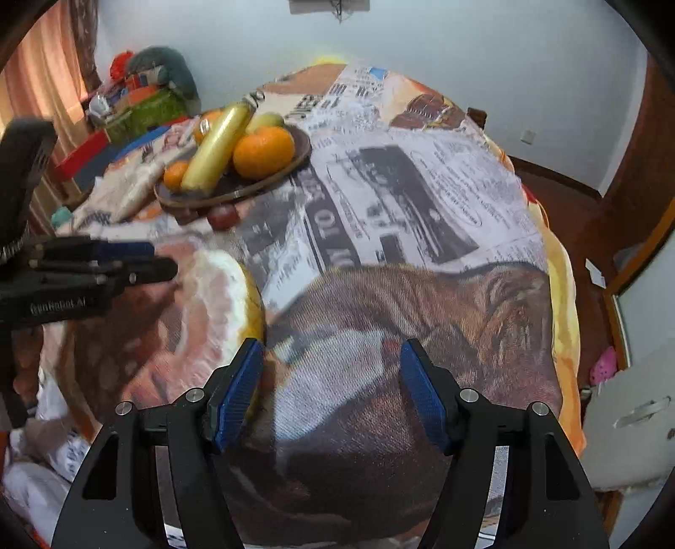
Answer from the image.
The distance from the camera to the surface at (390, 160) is 25.9 cm.
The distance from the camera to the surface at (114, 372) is 12.0 cm.
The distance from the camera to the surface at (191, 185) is 20.3 cm.
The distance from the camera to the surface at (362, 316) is 15.2 cm.
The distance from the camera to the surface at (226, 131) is 21.0 cm.
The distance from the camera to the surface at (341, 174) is 24.2 cm.
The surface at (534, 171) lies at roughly 125.1 cm from the camera.
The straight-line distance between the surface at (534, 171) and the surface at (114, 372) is 207.5 cm.
